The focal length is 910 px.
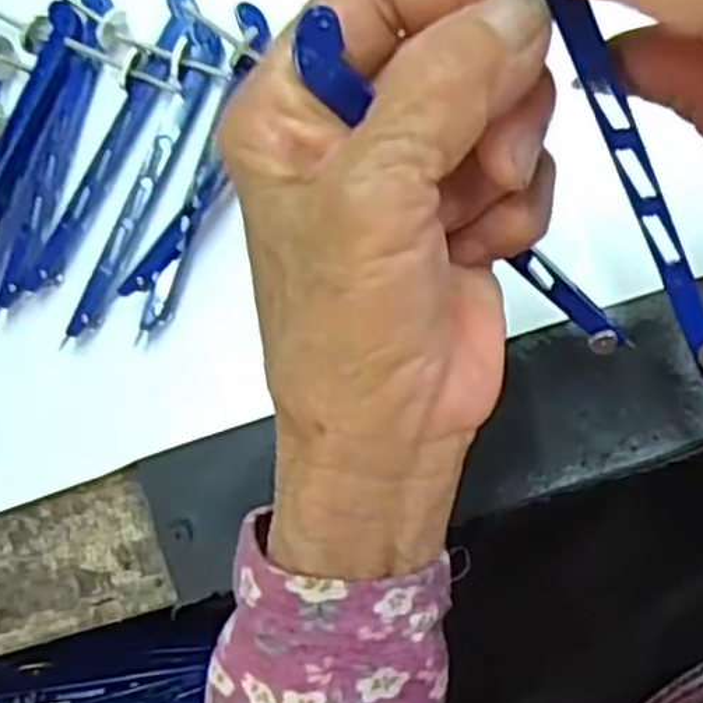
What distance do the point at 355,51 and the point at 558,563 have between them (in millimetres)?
269

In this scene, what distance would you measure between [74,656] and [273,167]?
33.6 centimetres

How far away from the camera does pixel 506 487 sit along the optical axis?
288mm

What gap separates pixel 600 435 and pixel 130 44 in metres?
0.217

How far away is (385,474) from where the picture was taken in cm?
19.0

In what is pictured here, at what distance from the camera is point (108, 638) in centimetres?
45.2

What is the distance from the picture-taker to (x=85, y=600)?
0.337 m

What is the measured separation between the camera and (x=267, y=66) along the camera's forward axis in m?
0.189

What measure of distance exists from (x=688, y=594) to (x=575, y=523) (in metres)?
0.060

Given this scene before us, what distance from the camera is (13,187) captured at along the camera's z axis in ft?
1.148

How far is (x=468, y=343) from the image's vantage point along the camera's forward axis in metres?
0.196

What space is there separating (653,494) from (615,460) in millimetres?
128

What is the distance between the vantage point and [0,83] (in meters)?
0.361

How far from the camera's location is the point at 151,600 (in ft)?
1.092

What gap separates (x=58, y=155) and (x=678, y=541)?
29.8 cm

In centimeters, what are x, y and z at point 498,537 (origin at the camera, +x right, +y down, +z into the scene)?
(6.6, 8.3, 39.3)

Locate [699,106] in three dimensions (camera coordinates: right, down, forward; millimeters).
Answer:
(72, -50, 183)

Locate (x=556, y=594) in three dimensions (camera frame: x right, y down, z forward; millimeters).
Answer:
(92, 108, 388)
